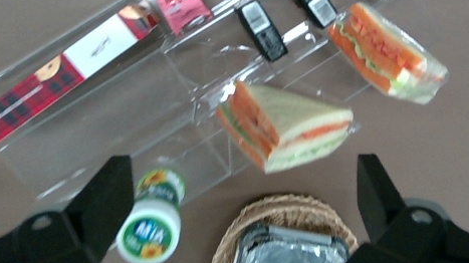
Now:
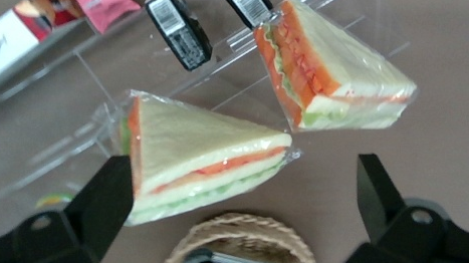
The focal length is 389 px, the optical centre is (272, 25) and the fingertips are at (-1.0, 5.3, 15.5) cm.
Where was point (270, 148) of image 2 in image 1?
[343, 120]
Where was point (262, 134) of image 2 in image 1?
[335, 109]
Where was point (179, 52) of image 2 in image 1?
[264, 47]
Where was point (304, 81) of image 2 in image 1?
[389, 60]
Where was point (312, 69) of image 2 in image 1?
[395, 51]
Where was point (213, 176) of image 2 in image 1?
[310, 139]
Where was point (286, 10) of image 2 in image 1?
[356, 11]
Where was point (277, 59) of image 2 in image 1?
[357, 48]
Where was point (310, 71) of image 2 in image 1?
[392, 53]
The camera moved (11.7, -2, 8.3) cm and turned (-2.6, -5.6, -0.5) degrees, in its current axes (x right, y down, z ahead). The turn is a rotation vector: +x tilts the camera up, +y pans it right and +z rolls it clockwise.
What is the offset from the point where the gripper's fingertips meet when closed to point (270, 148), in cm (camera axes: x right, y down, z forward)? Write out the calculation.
In image 1: (343, 120)
Lens distortion: small
Without the rotation = (343, 120) rotated by (2.6, 5.6, 0.5) degrees = (381, 104)
Parallax in x = 381 - 270 = 111 px
Pixels from centre = 381 - 272 = 109 px
Depth = (focal length · move right - pixels from centre · move ahead) / parallax = (389 · 11.7 - 109 · 8.3) / 111 = (4551.3 - 904.7) / 111 = 3646.6 / 111 = 32.9 cm
Right of the camera = (x - centre x) · depth / focal length = (270 - 272) · 32.9 / 389 = -0.2 cm
Down from the camera = (y - centre y) · depth / focal length = (148 - 25) · 32.9 / 389 = 10.4 cm
From the fingertips = (right, down, depth) - fingertips = (-0.2, 10.4, 32.9) - (-1.0, 5.3, 15.5) = (0.8, 5.1, 17.4) cm
Would the fingertips close on that exact spot? no
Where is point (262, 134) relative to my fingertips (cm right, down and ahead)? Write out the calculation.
In image 1: (335, 109)
Lens distortion: small
Without the rotation = (335, 109) rotated by (2.6, 5.6, 0.5) degrees = (373, 93)
Parallax in x = 373 - 262 = 111 px
Pixels from centre = 373 - 272 = 101 px
Depth = (focal length · move right - pixels from centre · move ahead) / parallax = (389 · 11.7 - 101 · 8.3) / 111 = (4551.3 - 838.3) / 111 = 3713 / 111 = 33.5 cm
Right of the camera = (x - centre x) · depth / focal length = (262 - 272) · 33.5 / 389 = -0.9 cm
Down from the camera = (y - centre y) · depth / focal length = (134 - 25) · 33.5 / 389 = 9.4 cm
From the fingertips = (right, down, depth) - fingertips = (-0.9, 9.4, 33.5) - (-1.0, 5.3, 15.5) = (0.1, 4.1, 18.0) cm
Would the fingertips close on that exact spot? no
